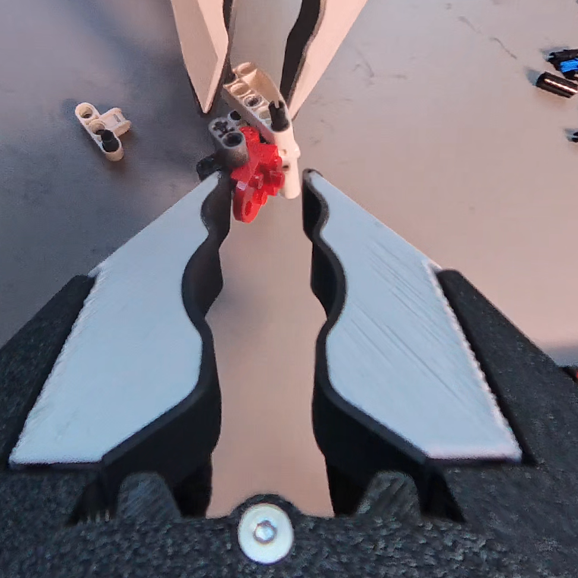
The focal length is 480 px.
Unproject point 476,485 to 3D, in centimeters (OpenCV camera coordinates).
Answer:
(2.3, 2.4, 6.5)

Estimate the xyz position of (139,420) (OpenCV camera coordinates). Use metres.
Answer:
(-0.021, 0.018, 0.070)

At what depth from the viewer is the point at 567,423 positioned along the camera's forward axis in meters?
0.072

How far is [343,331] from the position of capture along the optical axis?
0.084 meters

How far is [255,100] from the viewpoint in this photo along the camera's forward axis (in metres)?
0.148

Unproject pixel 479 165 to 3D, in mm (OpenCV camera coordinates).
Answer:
(83, -55, 206)

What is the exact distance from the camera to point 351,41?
0.200 meters

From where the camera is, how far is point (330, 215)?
0.372ft

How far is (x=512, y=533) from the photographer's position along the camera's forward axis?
0.200 feet

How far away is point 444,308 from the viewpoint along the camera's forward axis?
0.089 meters

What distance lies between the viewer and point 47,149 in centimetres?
17.2

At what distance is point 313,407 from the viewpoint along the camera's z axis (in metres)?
0.083
